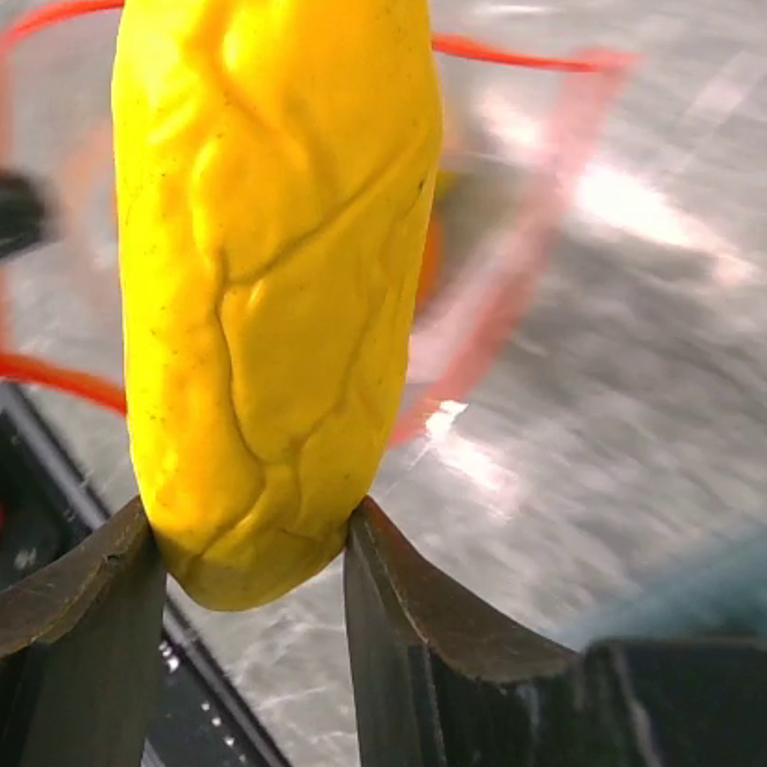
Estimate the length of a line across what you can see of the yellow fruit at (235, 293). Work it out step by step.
Actual size ≈ 4.2 cm
Edges: (123, 293), (415, 293)
Size in the image = 415 - 123 = 292 px
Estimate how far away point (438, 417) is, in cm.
34.9
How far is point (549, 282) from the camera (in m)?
0.318
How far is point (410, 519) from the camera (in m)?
0.358
